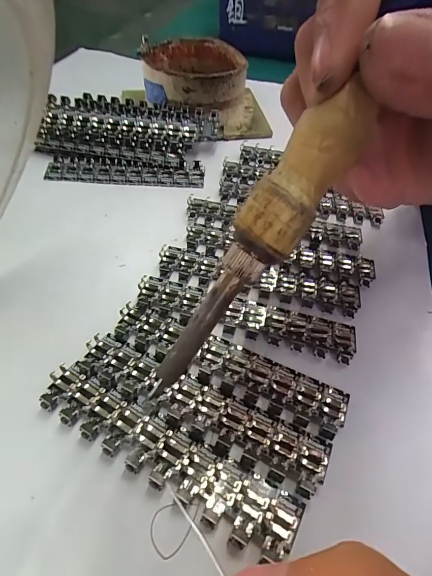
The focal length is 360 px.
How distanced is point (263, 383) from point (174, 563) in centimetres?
7.2

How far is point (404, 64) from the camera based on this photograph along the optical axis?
88mm

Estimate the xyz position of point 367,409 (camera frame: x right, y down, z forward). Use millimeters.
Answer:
(65, 52, 154)

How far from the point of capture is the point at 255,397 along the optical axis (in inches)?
6.10

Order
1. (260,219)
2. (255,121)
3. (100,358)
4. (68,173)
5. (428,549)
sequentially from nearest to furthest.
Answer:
(260,219) → (428,549) → (100,358) → (68,173) → (255,121)

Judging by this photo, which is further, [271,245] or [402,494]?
[402,494]

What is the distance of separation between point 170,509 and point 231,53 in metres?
0.329

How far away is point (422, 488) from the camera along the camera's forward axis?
13.5 cm

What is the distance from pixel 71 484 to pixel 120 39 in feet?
1.548

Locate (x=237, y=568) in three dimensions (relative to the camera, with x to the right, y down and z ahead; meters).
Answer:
(0.007, 0.092, 0.117)

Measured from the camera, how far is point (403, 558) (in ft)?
0.404

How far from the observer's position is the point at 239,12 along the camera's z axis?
0.391 metres

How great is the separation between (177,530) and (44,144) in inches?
10.14

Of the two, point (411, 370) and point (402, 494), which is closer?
point (402, 494)

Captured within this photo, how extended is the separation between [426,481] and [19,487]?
0.152 metres

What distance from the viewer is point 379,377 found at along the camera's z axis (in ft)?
0.546

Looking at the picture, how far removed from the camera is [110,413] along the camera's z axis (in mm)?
146

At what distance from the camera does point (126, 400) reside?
5.95 inches

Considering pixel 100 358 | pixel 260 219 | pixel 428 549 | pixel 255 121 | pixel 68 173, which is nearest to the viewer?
pixel 260 219

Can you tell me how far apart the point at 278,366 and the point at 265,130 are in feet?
0.722

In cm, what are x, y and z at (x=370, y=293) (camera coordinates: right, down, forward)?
(8.5, 0.3, 19.7)

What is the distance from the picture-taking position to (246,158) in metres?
0.270
